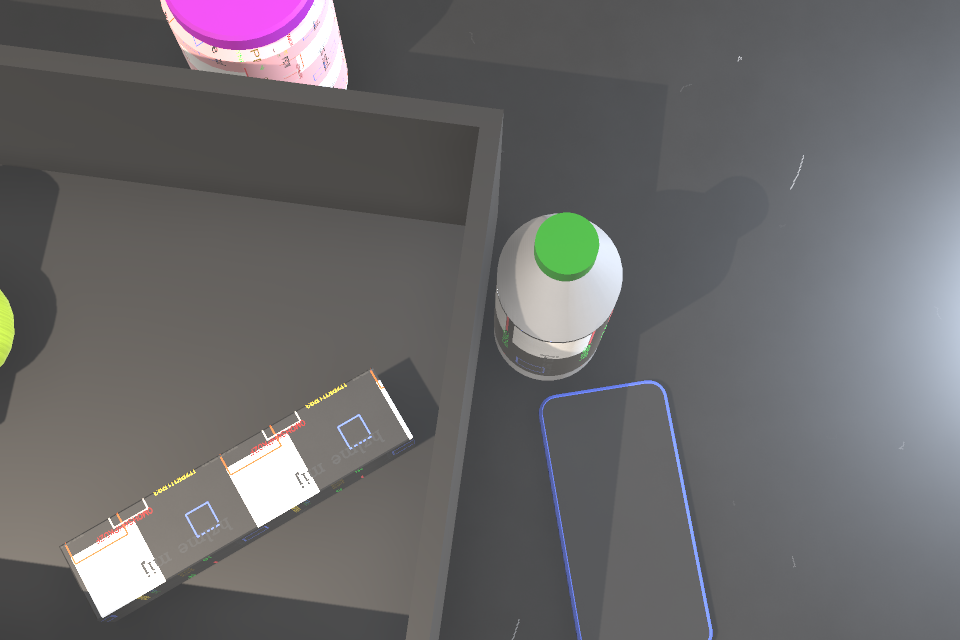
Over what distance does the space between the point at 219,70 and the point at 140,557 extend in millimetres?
264

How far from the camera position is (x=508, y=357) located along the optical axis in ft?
2.65

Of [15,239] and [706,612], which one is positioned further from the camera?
[15,239]

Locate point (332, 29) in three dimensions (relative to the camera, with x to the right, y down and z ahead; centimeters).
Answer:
(-8.1, -15.9, 77.0)

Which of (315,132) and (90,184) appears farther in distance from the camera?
(90,184)

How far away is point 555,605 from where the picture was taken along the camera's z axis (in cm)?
79.2

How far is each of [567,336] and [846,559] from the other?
9.00 inches

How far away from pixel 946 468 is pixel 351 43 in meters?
0.44

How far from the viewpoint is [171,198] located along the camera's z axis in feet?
2.76

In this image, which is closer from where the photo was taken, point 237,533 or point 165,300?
point 237,533

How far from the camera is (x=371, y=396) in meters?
0.78

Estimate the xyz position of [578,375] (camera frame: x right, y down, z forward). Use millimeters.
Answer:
(58, 32, 822)

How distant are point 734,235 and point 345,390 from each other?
25.2 centimetres

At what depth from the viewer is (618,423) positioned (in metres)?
0.81

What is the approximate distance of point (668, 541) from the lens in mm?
792

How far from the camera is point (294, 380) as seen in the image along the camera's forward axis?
81.7 cm

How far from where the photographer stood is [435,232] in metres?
0.84

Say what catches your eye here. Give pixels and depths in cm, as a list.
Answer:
- box (237, 497): 76.3 cm
